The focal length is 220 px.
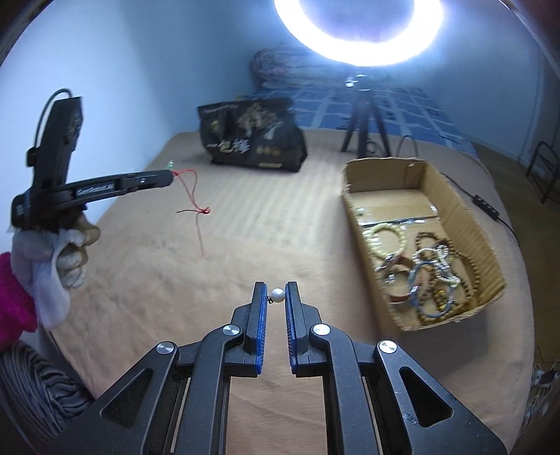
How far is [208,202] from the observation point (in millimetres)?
395

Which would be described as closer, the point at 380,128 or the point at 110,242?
the point at 380,128

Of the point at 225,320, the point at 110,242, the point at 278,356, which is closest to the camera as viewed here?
the point at 278,356

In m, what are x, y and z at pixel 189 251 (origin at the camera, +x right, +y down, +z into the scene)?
(-0.137, 0.030, 0.322)

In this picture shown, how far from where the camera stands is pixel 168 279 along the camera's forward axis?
295 mm

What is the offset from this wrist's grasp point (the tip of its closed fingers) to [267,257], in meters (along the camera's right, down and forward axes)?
(-0.012, -0.003, 0.165)

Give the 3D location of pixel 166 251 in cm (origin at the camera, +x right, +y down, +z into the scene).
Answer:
(-18.4, 3.2, 33.0)

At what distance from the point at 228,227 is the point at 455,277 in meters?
0.347

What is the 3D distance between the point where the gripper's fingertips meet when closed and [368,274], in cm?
15.2

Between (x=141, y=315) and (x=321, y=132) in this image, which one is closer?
(x=141, y=315)

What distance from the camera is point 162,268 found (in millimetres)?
309

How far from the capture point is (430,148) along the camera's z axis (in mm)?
422

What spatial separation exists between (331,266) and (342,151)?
30.0 centimetres

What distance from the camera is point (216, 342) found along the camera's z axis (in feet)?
0.222

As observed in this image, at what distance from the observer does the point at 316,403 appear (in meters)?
0.166

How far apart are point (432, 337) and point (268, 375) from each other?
0.193 m

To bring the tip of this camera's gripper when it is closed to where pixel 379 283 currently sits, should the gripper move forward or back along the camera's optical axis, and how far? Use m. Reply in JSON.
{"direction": "forward", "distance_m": 0.051}

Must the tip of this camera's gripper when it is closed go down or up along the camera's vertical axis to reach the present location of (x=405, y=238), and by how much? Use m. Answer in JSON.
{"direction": "up", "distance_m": 0.029}

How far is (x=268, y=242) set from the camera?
310 mm

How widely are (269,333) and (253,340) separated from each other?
0.560ft

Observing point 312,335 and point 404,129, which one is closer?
point 312,335

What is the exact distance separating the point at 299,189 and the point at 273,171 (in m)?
0.081

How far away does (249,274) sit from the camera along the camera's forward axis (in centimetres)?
28.0

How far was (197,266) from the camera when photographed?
302 millimetres

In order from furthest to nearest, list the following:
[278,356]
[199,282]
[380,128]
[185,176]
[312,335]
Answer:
[185,176], [380,128], [199,282], [278,356], [312,335]

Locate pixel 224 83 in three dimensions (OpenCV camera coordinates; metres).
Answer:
(-0.234, -0.689, 0.800)

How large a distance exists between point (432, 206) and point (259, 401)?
37.8 centimetres
